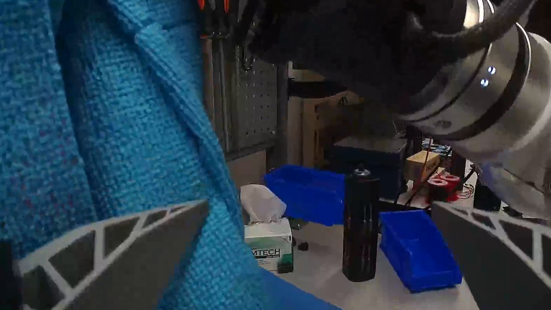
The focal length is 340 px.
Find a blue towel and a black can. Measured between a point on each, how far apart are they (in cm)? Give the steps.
Blue towel: pixel (210, 299), depth ≈ 10.7 cm
Black can: pixel (360, 227), depth ≈ 60.0 cm
Difference in the image plane ≈ 17.8 cm
Depth difference = 60.0 − 10.7 = 49.3 cm
Total distance = √(difference in the image plane² + depth difference²) = √(17.8² + 49.3²) = 52.4 cm
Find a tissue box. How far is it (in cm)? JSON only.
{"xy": [267, 242], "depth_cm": 63.2}
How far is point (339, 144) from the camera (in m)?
1.048
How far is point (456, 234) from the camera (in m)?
0.097
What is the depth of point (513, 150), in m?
0.174
